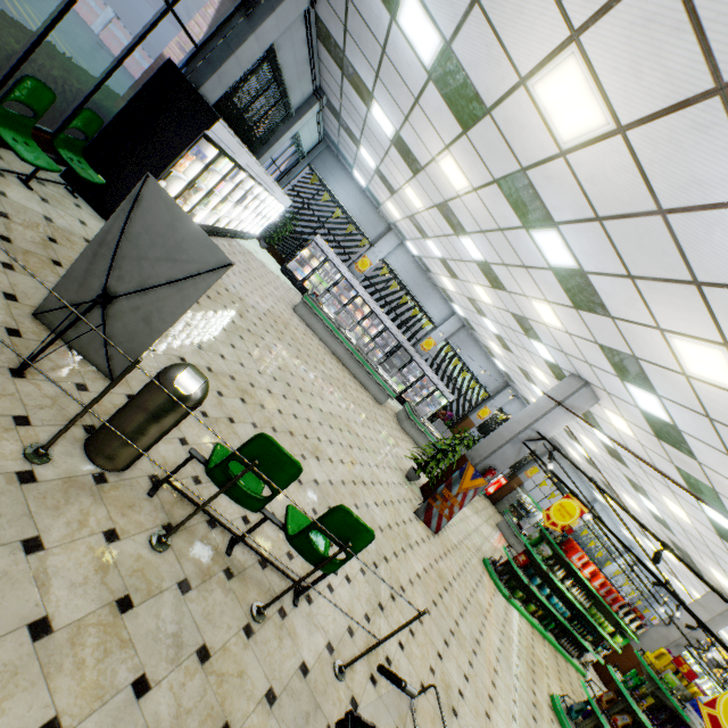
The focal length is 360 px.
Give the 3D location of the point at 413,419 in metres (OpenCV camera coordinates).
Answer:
(1.90, 2.12, 13.98)

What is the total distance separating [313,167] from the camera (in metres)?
15.6

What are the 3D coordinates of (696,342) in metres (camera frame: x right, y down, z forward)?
(4.06, -0.26, 4.44)

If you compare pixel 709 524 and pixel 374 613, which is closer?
pixel 374 613

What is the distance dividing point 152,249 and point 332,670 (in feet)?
12.7

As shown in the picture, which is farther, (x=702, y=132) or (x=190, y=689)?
(x=702, y=132)

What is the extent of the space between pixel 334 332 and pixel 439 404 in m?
8.60

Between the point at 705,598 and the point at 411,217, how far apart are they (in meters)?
16.2

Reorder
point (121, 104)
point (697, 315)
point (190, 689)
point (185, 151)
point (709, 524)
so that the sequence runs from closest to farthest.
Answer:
1. point (190, 689)
2. point (697, 315)
3. point (185, 151)
4. point (121, 104)
5. point (709, 524)

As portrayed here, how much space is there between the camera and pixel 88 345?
3.23m

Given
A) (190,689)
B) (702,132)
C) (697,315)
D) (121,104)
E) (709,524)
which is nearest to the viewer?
(190,689)

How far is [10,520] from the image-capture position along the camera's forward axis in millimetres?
2041

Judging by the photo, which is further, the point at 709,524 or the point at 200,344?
the point at 709,524

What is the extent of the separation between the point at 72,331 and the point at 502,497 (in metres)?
22.9

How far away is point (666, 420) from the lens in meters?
6.64

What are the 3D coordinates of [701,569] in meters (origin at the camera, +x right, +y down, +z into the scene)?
(11.40, 6.94, 12.30)

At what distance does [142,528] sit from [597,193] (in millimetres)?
5448

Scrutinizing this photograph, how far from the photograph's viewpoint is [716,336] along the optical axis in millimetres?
4086

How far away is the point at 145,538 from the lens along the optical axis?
2611 mm

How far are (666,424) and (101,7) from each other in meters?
31.7

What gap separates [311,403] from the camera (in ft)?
24.6

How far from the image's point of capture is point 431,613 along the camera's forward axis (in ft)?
18.0

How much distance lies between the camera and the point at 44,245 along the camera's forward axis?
155 inches
